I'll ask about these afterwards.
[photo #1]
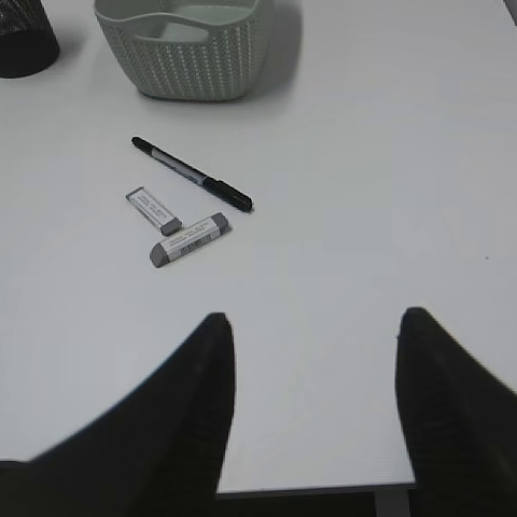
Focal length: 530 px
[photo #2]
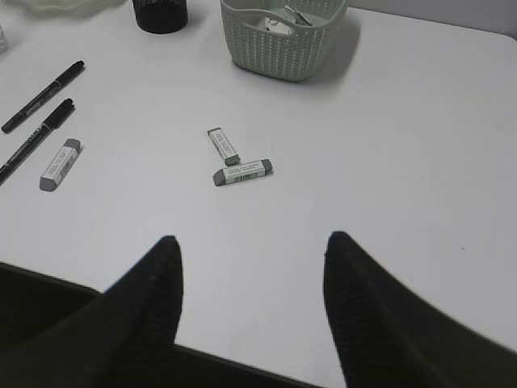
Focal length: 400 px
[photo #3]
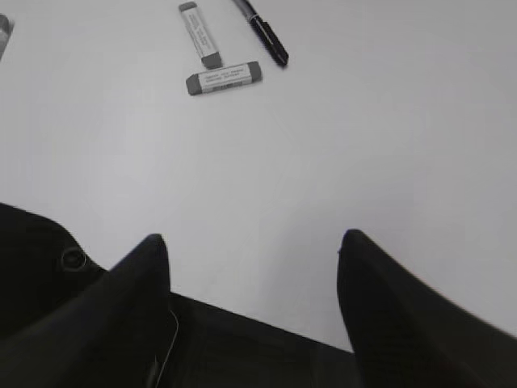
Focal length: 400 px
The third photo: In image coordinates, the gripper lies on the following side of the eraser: right.
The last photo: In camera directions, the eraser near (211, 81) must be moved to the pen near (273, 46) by 5 cm to the right, 3 cm up and 1 cm forward.
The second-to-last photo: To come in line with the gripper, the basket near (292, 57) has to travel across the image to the left.
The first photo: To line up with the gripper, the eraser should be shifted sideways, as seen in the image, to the right.
